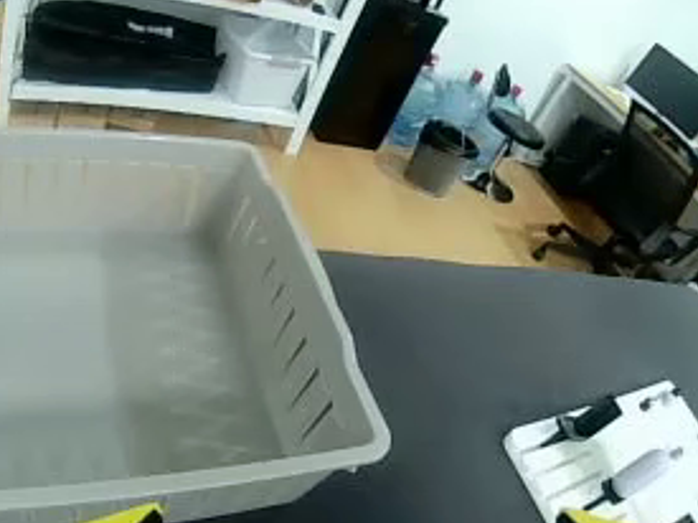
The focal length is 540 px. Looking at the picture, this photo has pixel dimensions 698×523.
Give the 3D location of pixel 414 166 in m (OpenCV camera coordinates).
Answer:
(0.291, -0.426, 2.342)

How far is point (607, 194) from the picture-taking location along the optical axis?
2.117m

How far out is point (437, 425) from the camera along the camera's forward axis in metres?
0.352

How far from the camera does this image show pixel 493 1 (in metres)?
2.344

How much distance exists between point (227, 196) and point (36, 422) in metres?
0.208

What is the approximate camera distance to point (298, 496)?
266mm

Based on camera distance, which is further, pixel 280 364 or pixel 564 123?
pixel 564 123

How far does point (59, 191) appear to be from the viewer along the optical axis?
0.328 metres

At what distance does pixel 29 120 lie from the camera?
160.1cm

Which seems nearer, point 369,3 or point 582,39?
point 369,3

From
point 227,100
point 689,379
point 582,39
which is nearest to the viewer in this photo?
point 689,379

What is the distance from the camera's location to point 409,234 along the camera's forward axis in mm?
2044

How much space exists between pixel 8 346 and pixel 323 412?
0.623 feet

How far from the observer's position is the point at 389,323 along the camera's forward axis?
1.349ft

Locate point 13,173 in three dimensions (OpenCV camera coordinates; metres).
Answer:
(-0.222, -0.064, 0.303)

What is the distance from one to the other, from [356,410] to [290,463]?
0.148 ft

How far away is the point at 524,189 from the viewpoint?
294.8 centimetres

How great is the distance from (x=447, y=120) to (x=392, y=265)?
2240 millimetres

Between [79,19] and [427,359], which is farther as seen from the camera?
[79,19]

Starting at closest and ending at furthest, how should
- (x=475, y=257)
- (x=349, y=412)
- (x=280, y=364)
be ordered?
(x=349, y=412), (x=280, y=364), (x=475, y=257)

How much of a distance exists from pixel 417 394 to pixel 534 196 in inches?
109.71

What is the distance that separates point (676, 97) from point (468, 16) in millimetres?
1293

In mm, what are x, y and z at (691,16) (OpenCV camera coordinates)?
(2100, -1595, 2579)
